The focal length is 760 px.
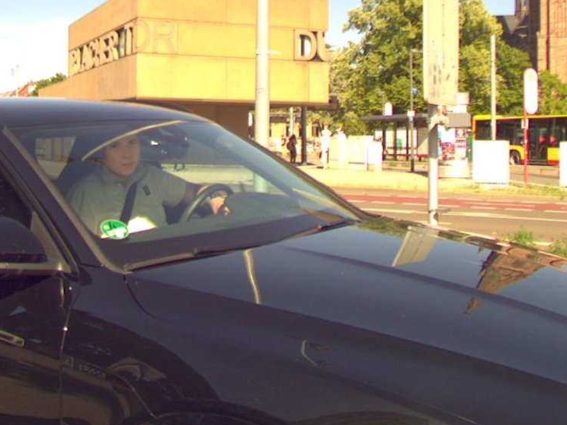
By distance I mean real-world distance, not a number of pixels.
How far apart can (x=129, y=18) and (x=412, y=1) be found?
54214 mm

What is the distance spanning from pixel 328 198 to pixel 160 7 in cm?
2900

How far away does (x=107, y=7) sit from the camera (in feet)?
111

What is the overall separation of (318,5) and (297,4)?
112cm

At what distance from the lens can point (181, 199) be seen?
363 cm

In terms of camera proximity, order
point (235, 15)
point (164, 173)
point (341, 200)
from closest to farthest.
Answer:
point (341, 200), point (164, 173), point (235, 15)

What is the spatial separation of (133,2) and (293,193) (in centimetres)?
2913

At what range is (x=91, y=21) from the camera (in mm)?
36119

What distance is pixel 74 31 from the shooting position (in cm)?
3946

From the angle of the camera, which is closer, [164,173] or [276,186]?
[276,186]

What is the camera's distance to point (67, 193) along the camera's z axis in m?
3.32

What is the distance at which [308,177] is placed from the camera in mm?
3260

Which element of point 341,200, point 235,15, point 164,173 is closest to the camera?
point 341,200

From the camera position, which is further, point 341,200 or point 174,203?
point 174,203

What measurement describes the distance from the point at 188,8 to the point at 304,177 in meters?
29.2

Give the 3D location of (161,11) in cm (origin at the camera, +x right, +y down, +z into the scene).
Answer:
(-501, -801, 3048)

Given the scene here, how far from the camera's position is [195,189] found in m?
3.70

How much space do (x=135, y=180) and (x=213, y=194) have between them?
0.44 metres

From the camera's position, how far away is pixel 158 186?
3537mm

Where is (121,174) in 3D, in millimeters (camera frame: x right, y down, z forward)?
(-712, -154, 3291)

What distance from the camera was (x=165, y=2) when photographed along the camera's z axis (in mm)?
30578

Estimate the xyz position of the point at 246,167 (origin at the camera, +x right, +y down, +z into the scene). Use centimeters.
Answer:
(-16, -18, 333)
